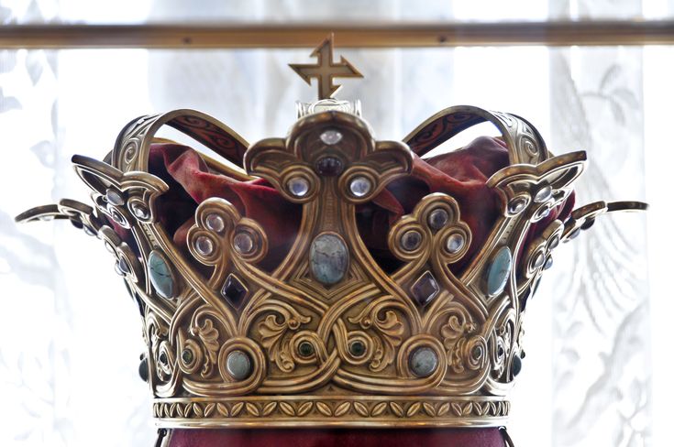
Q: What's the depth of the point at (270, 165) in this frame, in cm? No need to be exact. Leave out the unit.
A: 62
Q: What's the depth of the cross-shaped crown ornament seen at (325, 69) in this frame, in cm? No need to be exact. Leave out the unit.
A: 74
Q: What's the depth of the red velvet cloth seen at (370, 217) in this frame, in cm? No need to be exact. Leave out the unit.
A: 65
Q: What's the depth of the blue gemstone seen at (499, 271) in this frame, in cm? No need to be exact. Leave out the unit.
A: 66
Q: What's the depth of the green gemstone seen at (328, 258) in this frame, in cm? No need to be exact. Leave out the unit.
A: 63
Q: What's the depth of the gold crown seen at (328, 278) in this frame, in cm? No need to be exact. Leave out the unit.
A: 64
